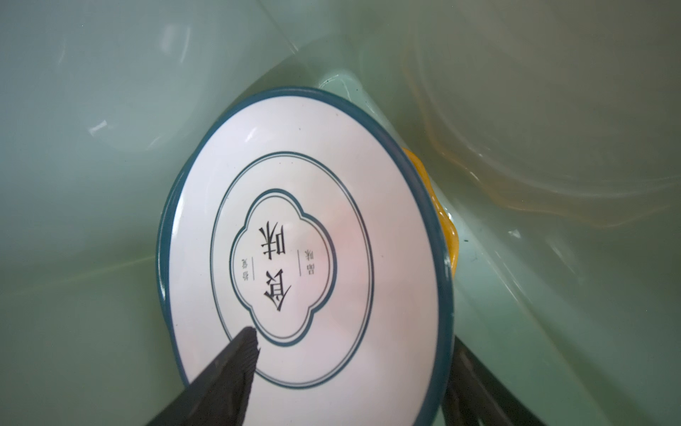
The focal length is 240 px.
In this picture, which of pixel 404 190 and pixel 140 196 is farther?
pixel 140 196

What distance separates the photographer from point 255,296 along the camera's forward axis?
138mm

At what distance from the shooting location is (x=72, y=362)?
12.3cm

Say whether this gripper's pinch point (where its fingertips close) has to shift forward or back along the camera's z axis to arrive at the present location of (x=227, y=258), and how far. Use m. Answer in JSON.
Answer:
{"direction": "forward", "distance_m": 0.057}

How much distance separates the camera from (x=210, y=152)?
14.9 centimetres

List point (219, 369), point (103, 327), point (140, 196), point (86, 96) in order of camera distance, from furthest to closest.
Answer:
point (140, 196)
point (103, 327)
point (86, 96)
point (219, 369)

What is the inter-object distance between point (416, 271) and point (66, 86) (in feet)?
0.492

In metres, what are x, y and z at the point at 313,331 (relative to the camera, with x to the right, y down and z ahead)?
(-0.014, 0.057, 0.114)

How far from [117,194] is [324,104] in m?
0.146

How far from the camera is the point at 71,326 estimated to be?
13.0 centimetres

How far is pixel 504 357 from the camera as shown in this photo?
15.3 cm

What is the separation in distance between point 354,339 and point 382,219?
0.163ft

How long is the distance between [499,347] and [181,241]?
0.725 feet

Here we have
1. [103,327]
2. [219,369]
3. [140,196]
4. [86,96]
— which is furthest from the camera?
[140,196]

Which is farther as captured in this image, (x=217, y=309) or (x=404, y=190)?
(x=217, y=309)

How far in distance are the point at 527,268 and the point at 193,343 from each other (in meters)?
0.219

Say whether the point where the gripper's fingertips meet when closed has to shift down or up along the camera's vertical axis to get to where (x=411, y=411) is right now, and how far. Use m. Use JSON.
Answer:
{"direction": "down", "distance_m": 0.017}

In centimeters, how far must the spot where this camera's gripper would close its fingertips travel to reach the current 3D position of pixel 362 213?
4.8

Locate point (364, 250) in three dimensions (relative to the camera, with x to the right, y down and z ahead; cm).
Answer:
(0.9, 1.9, 10.1)

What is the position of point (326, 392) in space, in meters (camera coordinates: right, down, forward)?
(-0.008, 0.080, 0.108)

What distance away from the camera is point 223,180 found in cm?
14.8

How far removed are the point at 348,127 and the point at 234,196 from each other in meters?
0.085

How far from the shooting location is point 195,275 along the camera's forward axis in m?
0.161

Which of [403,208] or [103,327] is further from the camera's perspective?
[103,327]

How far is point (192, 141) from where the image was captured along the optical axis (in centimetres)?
16.1

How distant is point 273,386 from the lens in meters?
0.123

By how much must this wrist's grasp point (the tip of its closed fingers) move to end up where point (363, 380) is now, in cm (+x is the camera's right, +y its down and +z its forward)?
(0.9, 1.7, 0.3)
